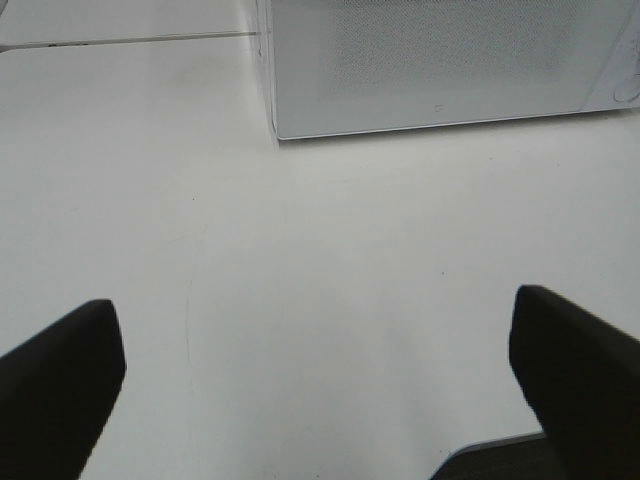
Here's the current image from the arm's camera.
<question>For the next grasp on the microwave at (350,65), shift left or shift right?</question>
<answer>right</answer>
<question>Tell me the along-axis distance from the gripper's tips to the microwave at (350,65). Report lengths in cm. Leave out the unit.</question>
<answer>38</answer>
